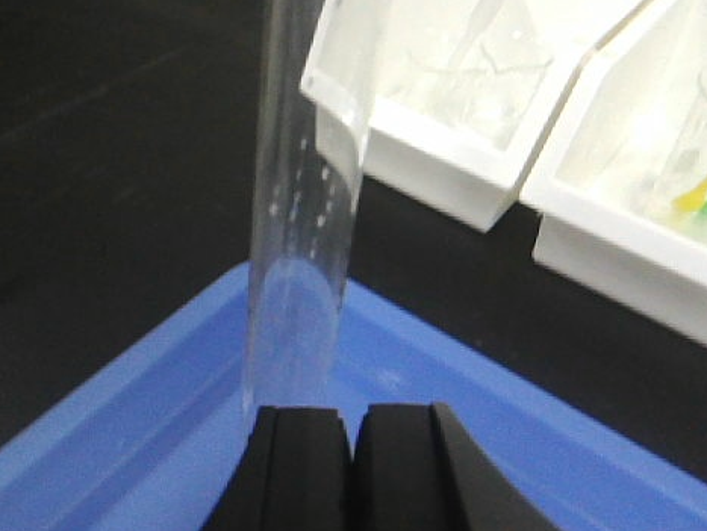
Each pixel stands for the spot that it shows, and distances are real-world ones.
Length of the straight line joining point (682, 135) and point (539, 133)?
104mm
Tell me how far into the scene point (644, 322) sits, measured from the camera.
423mm
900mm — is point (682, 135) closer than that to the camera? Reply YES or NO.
YES
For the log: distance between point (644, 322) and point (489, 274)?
90mm
